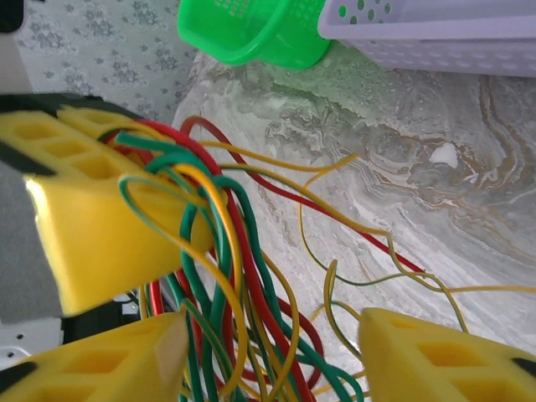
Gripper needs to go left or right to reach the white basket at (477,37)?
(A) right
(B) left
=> (A) right
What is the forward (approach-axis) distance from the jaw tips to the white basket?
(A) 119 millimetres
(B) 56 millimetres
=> (A) 119 millimetres
